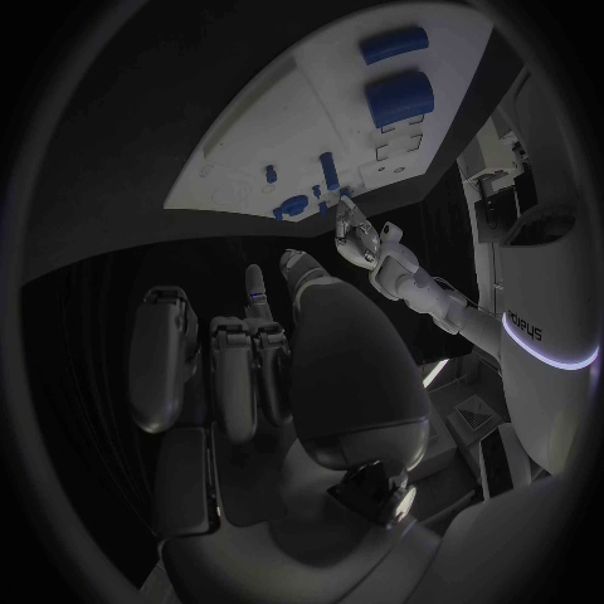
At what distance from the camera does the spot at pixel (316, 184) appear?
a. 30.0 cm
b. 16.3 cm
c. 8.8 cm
a.
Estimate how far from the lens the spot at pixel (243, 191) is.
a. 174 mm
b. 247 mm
b.
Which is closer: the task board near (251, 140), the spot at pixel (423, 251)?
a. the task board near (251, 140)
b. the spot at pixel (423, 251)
a.
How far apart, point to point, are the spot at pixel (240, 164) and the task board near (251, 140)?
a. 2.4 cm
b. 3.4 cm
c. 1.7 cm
b.
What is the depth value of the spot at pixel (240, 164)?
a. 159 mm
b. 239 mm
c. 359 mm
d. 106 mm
a.
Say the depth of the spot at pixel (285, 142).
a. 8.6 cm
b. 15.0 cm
b.
